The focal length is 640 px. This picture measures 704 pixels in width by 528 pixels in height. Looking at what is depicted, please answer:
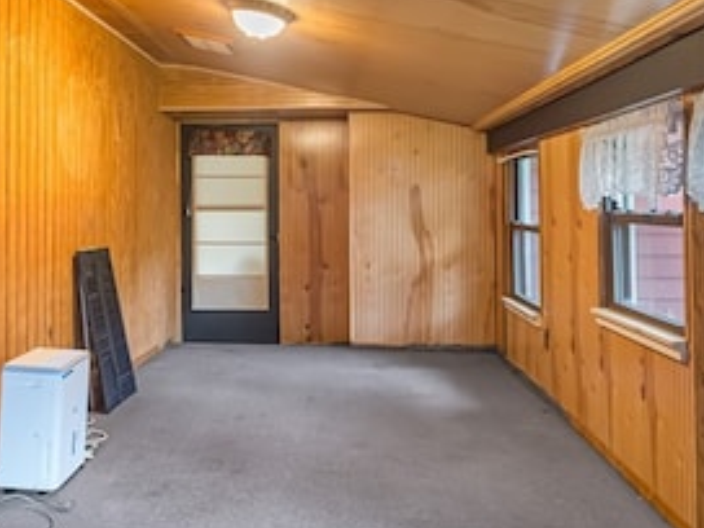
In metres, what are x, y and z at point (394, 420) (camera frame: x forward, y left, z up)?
(4.00, -0.24, -0.92)

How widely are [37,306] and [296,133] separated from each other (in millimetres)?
3121

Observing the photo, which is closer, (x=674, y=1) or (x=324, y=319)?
(x=674, y=1)

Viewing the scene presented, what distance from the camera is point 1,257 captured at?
10.00 ft

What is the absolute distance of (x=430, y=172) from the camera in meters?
5.77

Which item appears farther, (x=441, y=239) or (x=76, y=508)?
(x=441, y=239)

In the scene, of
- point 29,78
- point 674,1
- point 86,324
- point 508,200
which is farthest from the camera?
point 508,200

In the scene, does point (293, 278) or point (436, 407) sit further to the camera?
point (293, 278)

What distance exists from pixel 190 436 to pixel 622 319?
2364mm

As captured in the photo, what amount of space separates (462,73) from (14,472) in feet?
10.2

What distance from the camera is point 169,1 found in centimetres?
341

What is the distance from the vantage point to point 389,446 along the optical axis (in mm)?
3575

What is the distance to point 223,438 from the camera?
3.64 metres

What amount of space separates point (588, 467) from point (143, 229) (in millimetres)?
3681

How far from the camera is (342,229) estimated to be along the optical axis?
6.04 m

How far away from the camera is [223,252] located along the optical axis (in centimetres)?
611

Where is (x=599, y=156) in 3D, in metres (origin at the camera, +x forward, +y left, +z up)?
(3.27, -1.23, 0.56)

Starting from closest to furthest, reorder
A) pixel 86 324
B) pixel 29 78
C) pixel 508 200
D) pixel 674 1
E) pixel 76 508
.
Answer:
pixel 674 1
pixel 76 508
pixel 29 78
pixel 86 324
pixel 508 200

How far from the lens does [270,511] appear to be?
9.18 feet

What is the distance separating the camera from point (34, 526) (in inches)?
103

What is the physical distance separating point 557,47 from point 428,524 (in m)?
2.16

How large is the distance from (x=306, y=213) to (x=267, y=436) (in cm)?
272

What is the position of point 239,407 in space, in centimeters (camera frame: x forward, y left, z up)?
(420, 74, -90)
